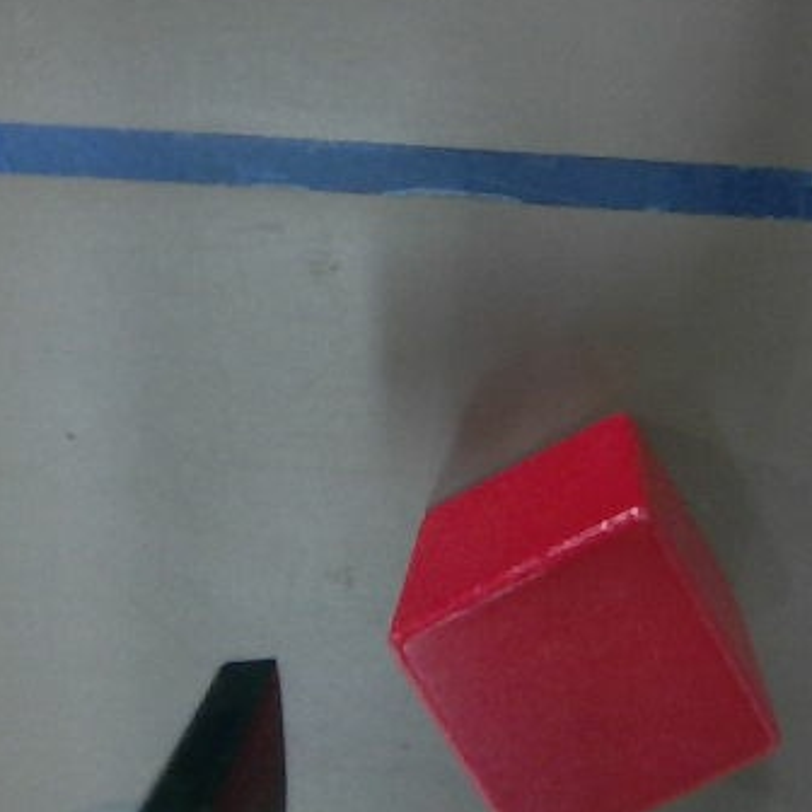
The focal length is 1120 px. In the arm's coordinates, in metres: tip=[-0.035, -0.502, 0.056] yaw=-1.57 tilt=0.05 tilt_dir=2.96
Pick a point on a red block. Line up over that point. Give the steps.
Red block: pixel (566, 636)
Where the gripper would land: (608, 618)
Gap right in the image ≈ -0.007 m
Gap up in the image ≈ -0.003 m
Image right, in the arm's axes = (cos(yaw), sin(yaw)) = (cos(-1.57), sin(-1.57)) = (0.001, -1.000)
Image up, in the arm's axes = (-sin(yaw), cos(yaw)) = (1.000, 0.001)
Move = gap right * image right + gap up * image up = -0.007 * (0.001, -1.000) + (-0.003) * (1.000, 0.001) = (-0.003, 0.007) m
Target = tip + move = (-0.035, -0.502) + (-0.003, 0.007) = (-0.038, -0.495) m
Length of the move = sqrt((-0.003)^2 + 0.007^2) = 0.008 m
Lined up before the move (within 0.02 m)? 0.008 < 0.02, so yes
